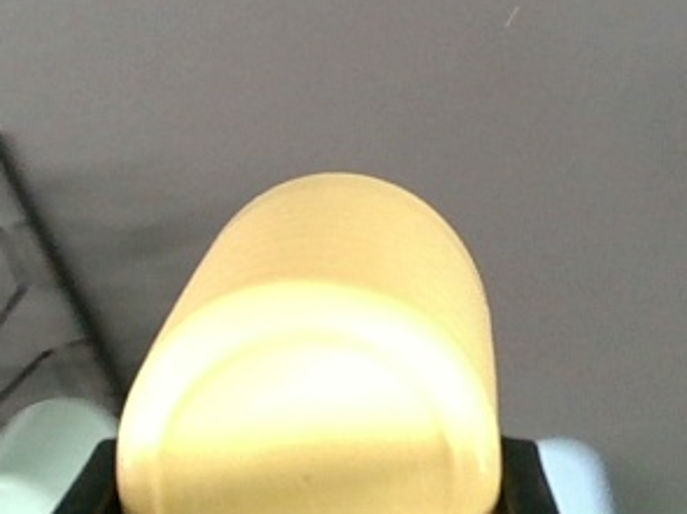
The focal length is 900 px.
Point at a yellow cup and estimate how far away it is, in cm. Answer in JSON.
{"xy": [313, 443], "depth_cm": 13.3}
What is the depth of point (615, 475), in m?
0.621
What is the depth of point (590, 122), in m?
0.540
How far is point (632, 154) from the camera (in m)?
0.547
